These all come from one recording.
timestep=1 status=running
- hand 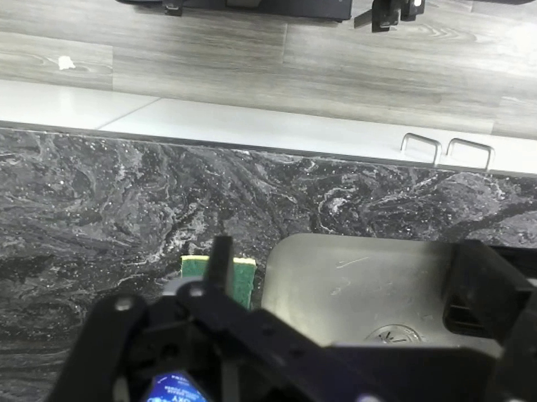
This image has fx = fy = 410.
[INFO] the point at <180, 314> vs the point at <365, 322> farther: point at <365, 322>
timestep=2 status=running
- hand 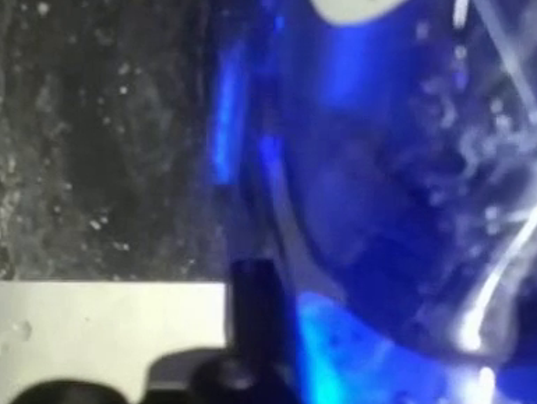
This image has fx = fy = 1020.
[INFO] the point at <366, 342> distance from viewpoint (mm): 151
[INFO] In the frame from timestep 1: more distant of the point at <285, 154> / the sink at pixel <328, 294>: sink at pixel <328, 294>
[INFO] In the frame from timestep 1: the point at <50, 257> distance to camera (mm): 437
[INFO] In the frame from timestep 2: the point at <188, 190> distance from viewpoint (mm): 212
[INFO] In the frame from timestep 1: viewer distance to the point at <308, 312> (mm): 677
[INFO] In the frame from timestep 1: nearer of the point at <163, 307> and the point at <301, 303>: point at <163, 307>
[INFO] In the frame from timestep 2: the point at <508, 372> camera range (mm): 150
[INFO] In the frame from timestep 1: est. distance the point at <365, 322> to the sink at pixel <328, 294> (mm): 92
